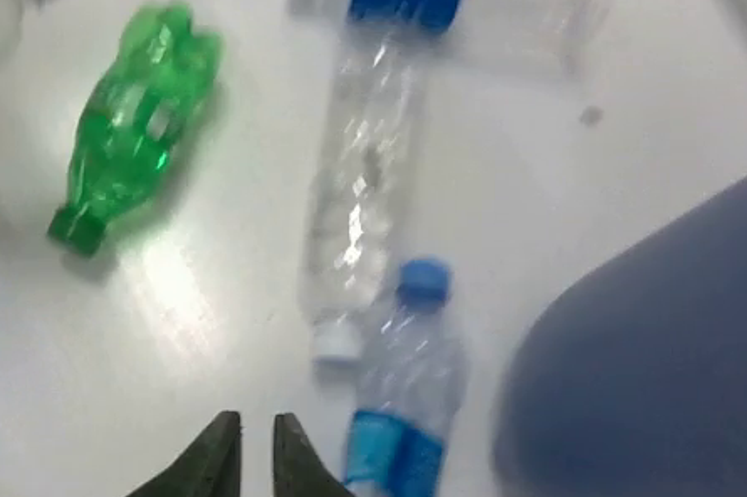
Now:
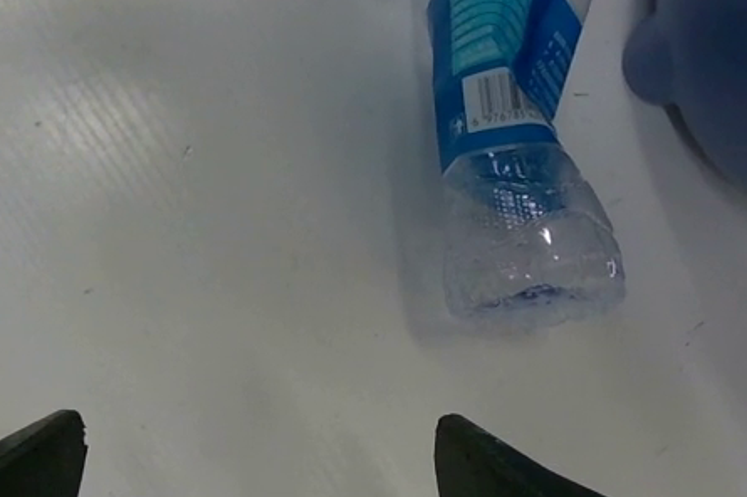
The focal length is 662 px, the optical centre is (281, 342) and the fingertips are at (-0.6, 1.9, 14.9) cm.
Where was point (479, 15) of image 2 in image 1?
[361, 449]
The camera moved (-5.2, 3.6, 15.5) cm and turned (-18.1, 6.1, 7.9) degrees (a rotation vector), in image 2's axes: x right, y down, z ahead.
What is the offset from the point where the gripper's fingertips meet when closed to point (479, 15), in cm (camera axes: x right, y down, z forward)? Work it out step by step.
In image 1: (361, 449)
Lens distortion: small
With the camera's turn undone = (361, 449) rotated by (18.1, -6.1, -7.9) degrees = (289, 231)
Shift in y = 231 − 15 = 216 px
Pixels from centre = 231 − 342 = -111 px
Depth = (focal length × move down − pixels from centre × move ahead) / shift = (662 × 3.6 − (-111) × 15.5) / 216 = (2383.2 − (-1720.5)) / 216 = 4103.7 / 216 = 19.0 cm
Right of the camera = (x − centre x) × depth / focal length = (479 − 281) × 19.0 / 662 = 5.7 cm
Down from the camera = (y − centre y) × depth / focal length = (15 − 342) × 19.0 / 662 = -9.4 cm
From the fingertips = (right, down, depth) − fingertips = (5.7, -9.4, 19.0) − (-0.6, 1.9, 14.9) = (6.3, -11.3, 4.1) cm
Between the fingers? no
